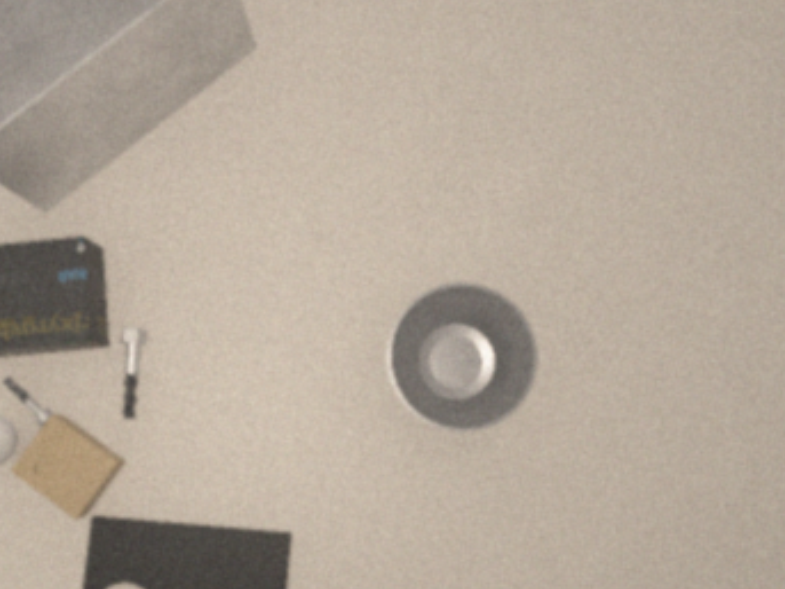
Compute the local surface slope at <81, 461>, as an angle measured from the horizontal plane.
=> 0°
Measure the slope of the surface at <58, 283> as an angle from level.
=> 0°
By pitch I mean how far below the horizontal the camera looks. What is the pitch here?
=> 80°
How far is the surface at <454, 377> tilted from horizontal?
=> 1°
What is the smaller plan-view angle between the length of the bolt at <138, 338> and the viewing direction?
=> 3°
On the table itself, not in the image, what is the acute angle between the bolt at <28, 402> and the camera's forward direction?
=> 52°
